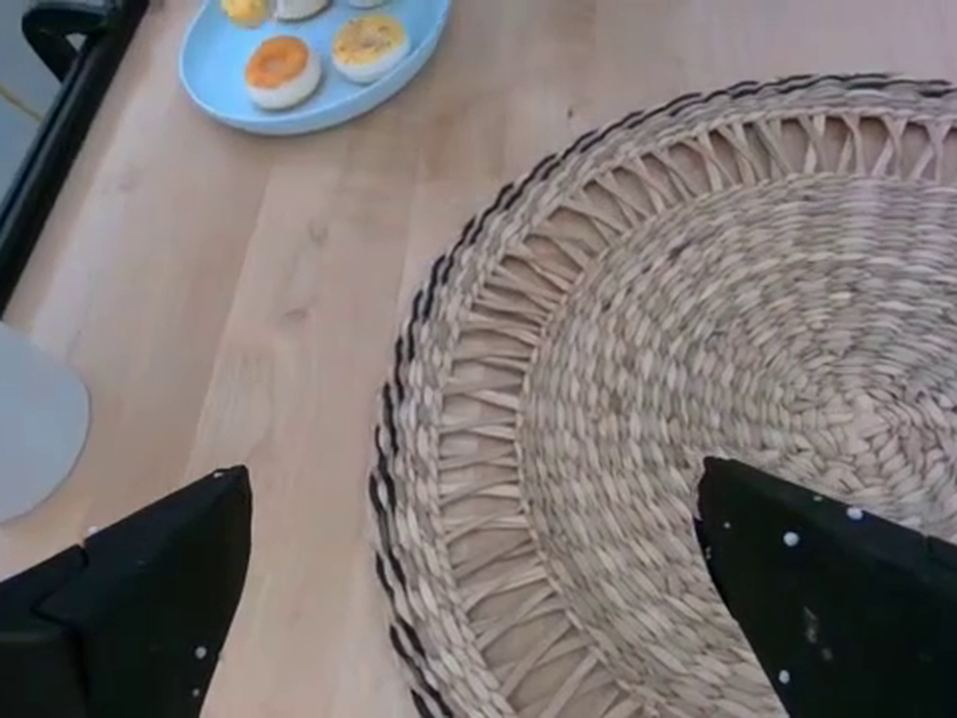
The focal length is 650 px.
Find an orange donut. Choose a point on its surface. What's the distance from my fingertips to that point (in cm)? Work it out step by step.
Where the fingertips would meet: at (470, 479), depth ≈ 11.0 cm
Orange donut: at (278, 60), depth ≈ 40.4 cm
Forward = object depth − fingertip depth = 40.4 − 11.0 = 29.4 cm
Right of the fingertips ≈ -9.3 cm
Down from the fingertips ≈ -21.1 cm
Total distance = √(forward² + right² + down²) = √(29.4² + (-9.3)² + (-21.1)²) = 37.4 cm
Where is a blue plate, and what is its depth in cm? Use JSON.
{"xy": [220, 42], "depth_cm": 44.5}
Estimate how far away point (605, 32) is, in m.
0.373
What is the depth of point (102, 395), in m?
0.345
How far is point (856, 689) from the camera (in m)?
0.073
